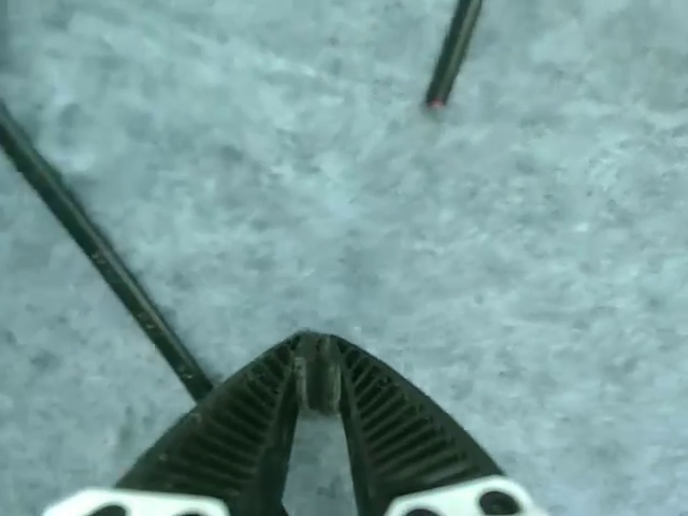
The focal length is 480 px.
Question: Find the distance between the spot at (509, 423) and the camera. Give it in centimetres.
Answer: Approx. 14.3 cm

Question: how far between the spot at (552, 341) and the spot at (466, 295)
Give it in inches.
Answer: Approx. 1.1 in

